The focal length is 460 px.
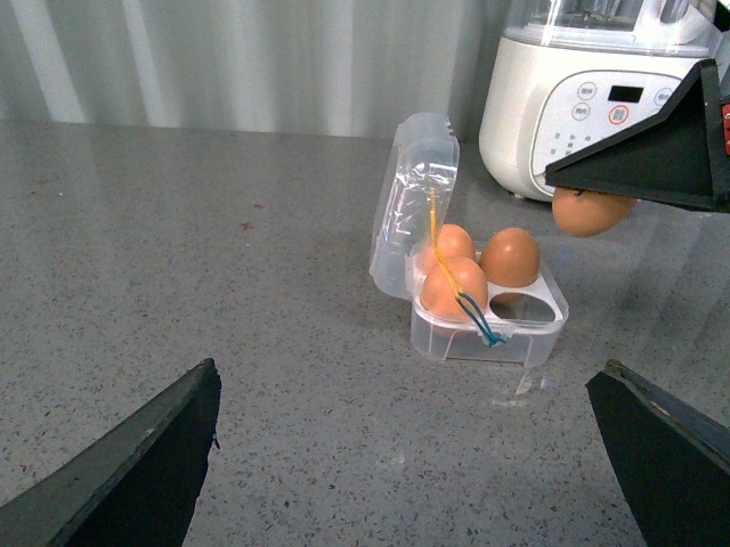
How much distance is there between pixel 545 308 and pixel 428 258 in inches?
3.47

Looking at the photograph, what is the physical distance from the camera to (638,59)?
1.385ft

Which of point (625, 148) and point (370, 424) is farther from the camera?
point (370, 424)

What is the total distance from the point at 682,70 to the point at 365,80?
0.42 meters

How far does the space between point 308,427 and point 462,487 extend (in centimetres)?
8.4

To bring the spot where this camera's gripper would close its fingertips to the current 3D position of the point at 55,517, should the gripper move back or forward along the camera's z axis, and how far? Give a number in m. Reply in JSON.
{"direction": "back", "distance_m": 0.043}

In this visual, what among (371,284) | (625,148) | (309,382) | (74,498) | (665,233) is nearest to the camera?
(74,498)

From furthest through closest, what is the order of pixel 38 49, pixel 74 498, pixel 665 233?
pixel 38 49 > pixel 665 233 > pixel 74 498

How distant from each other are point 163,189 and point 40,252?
0.16 metres

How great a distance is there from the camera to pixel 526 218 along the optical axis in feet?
1.66

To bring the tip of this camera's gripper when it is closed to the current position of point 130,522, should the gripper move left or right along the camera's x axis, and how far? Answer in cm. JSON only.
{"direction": "left", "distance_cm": 4.4}

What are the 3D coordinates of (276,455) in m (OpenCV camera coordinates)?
(-0.044, 0.089, 0.230)

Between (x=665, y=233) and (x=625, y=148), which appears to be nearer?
(x=625, y=148)

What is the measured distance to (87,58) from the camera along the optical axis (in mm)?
700

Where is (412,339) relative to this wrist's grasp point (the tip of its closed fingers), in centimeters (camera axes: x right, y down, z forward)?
(2.3, 1.8, 20.5)

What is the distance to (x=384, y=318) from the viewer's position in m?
0.33

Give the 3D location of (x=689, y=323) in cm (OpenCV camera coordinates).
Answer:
(25.2, 3.3, 35.0)

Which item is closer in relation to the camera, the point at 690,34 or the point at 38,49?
the point at 690,34

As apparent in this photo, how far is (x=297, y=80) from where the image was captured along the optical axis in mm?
705

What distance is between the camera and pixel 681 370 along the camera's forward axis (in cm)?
30.0

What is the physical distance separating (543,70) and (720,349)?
11.75 inches

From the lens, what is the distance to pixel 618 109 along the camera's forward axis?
1.441ft

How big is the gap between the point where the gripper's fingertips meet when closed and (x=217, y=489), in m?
0.16

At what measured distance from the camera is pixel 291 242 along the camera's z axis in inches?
16.92

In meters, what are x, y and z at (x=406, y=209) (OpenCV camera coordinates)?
(0.024, -0.040, 0.257)

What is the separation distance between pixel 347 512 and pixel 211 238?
29.8 cm

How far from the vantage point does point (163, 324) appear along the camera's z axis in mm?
317
